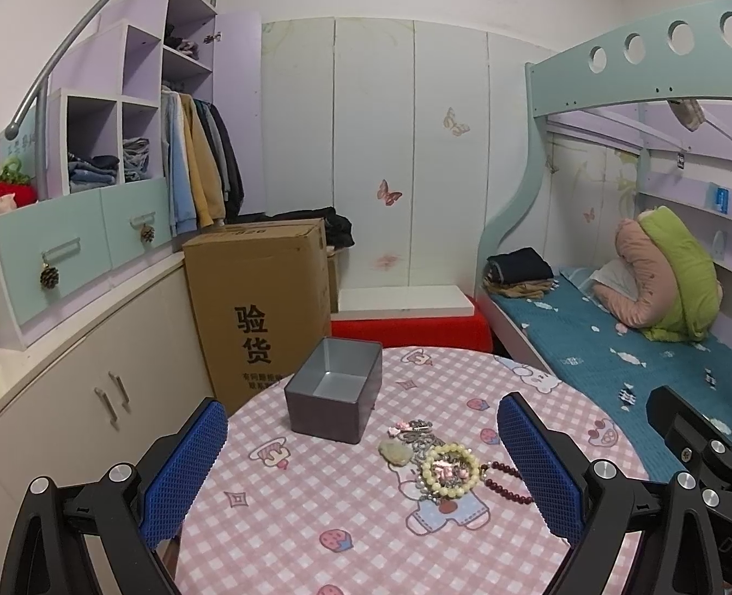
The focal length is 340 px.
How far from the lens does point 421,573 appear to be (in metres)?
0.223

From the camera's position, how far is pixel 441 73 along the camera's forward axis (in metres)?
1.401

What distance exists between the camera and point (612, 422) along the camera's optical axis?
371mm

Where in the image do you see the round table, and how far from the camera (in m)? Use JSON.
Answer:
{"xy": [364, 572], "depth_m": 0.227}

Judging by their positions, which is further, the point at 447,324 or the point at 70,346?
the point at 447,324

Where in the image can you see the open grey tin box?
(334, 390)

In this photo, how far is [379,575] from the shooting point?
0.224 metres

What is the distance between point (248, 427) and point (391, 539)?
0.800 feet

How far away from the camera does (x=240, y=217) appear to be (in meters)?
1.534

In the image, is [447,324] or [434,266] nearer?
[447,324]

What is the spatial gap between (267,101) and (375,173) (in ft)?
2.189

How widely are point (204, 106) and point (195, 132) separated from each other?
0.225 meters

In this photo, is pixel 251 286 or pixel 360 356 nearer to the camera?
pixel 360 356

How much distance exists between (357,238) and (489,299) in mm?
737

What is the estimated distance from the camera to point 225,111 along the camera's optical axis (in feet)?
4.434

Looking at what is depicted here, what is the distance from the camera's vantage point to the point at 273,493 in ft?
1.024

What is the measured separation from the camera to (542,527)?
250mm

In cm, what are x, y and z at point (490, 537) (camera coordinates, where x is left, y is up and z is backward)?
(-12.4, -23.3, -25.1)

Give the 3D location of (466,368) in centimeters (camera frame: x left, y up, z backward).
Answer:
(-16.8, -11.7, -53.4)
